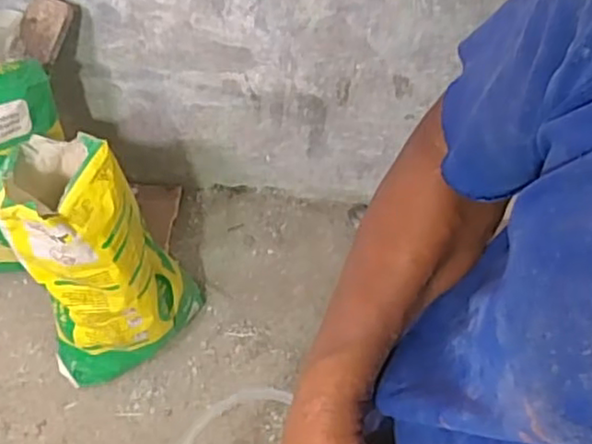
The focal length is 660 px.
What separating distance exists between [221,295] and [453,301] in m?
1.196

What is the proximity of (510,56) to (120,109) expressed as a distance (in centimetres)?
141.9

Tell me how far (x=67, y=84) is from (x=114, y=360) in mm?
680

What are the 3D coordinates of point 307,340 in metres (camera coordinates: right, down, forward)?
(0.028, 0.276, 1.531)

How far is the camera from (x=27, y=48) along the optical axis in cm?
139.8

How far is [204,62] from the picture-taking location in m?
1.500

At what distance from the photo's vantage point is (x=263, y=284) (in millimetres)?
1657

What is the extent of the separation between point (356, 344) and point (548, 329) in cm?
14.9

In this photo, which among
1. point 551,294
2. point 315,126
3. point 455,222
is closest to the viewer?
point 551,294

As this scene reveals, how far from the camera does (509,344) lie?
0.999 ft

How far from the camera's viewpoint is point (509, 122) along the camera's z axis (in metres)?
0.340

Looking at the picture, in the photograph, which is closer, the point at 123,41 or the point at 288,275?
the point at 123,41

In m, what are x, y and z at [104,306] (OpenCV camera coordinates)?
(-0.371, 0.163, 1.262)

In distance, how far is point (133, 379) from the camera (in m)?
1.444

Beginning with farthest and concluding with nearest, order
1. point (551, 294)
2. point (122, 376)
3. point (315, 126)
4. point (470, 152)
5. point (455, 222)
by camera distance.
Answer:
point (315, 126)
point (122, 376)
point (455, 222)
point (470, 152)
point (551, 294)

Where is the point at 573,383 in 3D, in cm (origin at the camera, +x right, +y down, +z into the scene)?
(10.8, 6.3, 26.0)

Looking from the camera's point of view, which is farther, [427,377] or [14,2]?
[14,2]

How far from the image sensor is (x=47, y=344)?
4.874 feet

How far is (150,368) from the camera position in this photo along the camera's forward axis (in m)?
1.461

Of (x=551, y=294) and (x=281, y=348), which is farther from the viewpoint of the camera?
(x=281, y=348)

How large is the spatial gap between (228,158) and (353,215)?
36.6cm

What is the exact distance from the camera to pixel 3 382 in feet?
4.665

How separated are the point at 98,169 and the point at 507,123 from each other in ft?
3.120
